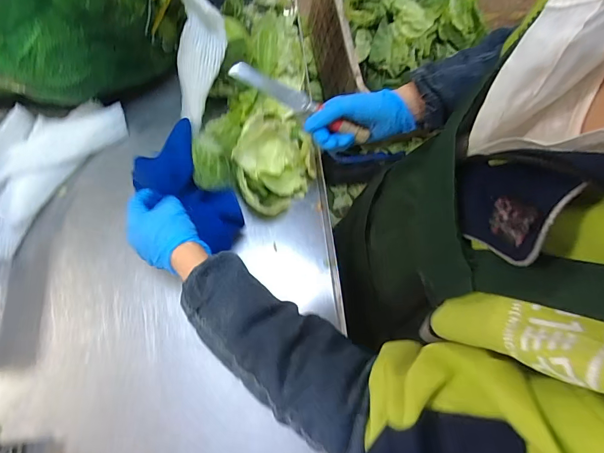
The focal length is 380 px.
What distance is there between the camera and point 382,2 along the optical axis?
111.7 cm

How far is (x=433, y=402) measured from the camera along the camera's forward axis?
254 millimetres

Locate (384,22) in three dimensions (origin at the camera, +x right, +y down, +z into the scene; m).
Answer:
(0.232, -0.587, 1.110)

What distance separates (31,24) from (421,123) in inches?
20.84

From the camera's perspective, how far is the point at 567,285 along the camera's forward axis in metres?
0.201

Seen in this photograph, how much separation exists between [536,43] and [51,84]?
1.885ft

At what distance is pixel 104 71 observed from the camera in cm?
55.2

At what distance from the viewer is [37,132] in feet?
1.917

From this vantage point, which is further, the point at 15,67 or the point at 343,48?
the point at 343,48

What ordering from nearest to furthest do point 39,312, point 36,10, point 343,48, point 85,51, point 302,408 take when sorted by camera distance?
point 302,408 → point 36,10 → point 85,51 → point 39,312 → point 343,48

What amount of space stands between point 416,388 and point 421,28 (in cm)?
112.6

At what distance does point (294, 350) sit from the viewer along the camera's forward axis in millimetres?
337

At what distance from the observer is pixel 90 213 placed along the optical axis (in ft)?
1.958

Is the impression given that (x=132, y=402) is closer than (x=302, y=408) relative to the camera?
No

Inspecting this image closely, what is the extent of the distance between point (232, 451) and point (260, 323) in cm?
30.4

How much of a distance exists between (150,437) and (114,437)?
0.051 metres

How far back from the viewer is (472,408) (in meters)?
0.238

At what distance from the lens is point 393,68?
1122 mm

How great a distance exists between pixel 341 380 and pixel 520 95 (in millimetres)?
237

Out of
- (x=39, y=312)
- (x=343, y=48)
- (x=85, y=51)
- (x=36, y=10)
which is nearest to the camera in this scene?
(x=36, y=10)

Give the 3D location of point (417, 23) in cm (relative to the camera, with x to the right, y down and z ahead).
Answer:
(32.5, -58.0, 111.5)

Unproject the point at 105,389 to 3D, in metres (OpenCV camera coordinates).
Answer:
(-0.293, 0.243, 0.535)

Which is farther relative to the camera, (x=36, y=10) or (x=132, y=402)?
(x=132, y=402)
